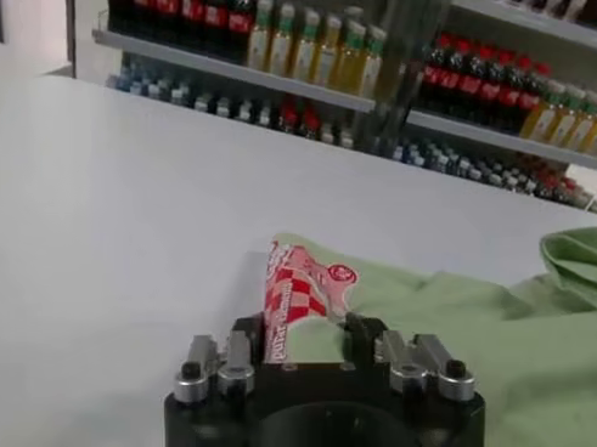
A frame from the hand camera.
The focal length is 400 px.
Depth of point (41,50) from the viewer?
A: 384.1cm
B: 126.6cm
C: 183.3cm
D: 265.4cm
=> C
Is point (193,218) farther from the camera than point (460,102), or is it the other way around?
A: point (193,218)
B: point (460,102)
=> B
how far away is point (57,165) from the camera in this shot
A: 50.7cm
B: 32.3cm
=> B
What is the true 3D distance from point (79,111) to point (57,165)?
A: 26.5cm
B: 13.6cm
=> B
Can you tell how far point (240,85) is from the camera?
A: 214.3cm
B: 151.3cm
C: 303.5cm
=> B
What is the Euclidean distance between point (240,85) and point (38,79)?
A: 216.4cm
B: 427.3cm
C: 109.6cm
D: 844.0cm
=> C
Along the viewing direction, how far away is point (79,111)?
A: 69.1cm
B: 26.6cm
C: 42.9cm
D: 16.5cm
=> C
Give the depth of point (38,79) relative to the camera.
A: 93.0cm
B: 47.7cm
C: 12.6cm
D: 24.5cm
=> B
